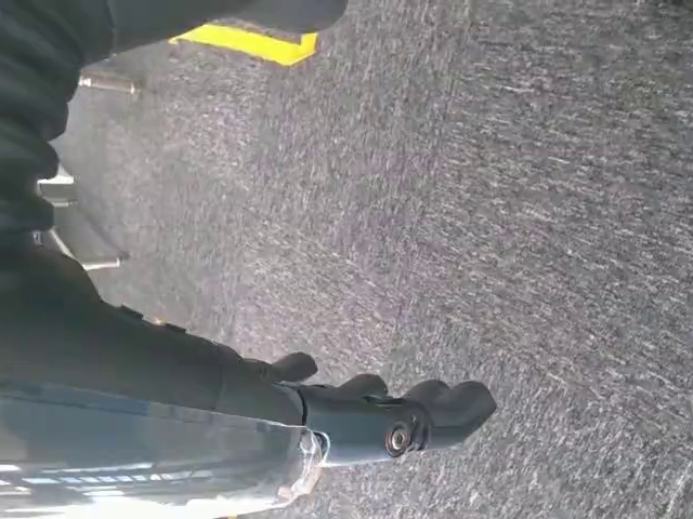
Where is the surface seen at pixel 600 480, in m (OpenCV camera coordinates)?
(0.328, 0.287, 0.584)

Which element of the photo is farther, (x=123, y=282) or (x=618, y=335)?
(x=123, y=282)

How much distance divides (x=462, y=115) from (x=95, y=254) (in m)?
1.553

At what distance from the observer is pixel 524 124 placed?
0.586 m

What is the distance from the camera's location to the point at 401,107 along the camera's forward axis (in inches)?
28.15

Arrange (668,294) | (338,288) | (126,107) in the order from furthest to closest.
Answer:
(126,107)
(338,288)
(668,294)

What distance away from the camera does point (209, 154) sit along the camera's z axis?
1147mm

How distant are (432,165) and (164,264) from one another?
98.4 centimetres

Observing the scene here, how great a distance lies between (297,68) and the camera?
0.878 metres

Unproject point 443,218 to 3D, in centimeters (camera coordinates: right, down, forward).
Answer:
(14.4, -6.0, 69.1)

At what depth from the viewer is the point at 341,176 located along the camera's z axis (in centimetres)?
83.0

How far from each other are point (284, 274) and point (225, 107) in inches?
16.06

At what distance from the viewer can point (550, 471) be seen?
631 mm

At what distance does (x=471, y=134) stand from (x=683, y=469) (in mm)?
485

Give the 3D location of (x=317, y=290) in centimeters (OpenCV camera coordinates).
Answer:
(-5.5, 6.0, 92.0)

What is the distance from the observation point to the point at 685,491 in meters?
0.519

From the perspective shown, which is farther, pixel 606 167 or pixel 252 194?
pixel 252 194

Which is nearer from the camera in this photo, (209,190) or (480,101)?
(480,101)

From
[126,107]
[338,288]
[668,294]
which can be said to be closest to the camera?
[668,294]

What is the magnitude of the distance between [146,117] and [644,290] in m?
1.311

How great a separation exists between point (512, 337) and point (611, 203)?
22.1 centimetres

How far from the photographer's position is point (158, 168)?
4.399 ft

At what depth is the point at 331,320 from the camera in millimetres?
902
